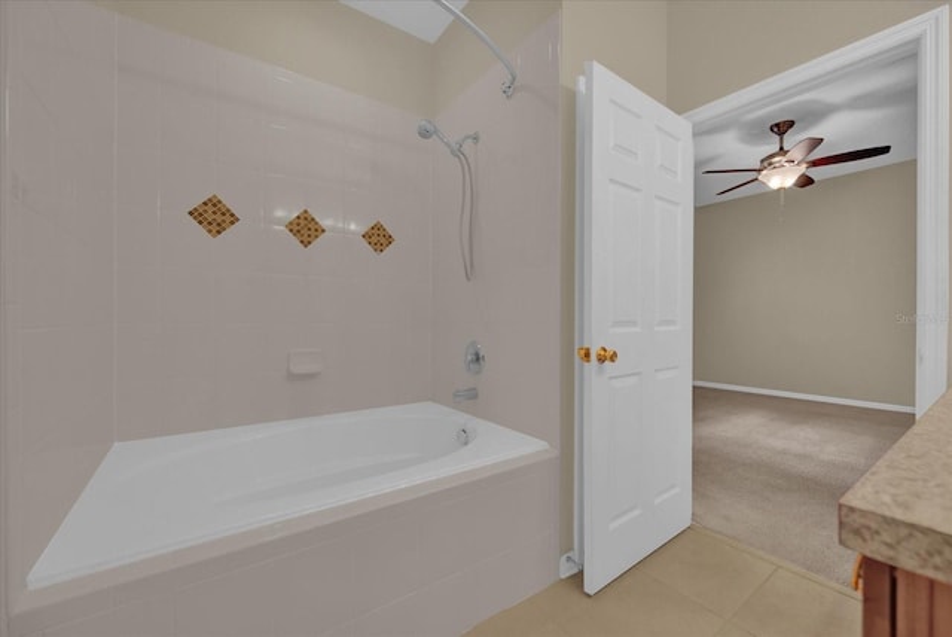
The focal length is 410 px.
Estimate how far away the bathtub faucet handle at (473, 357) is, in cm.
202.3
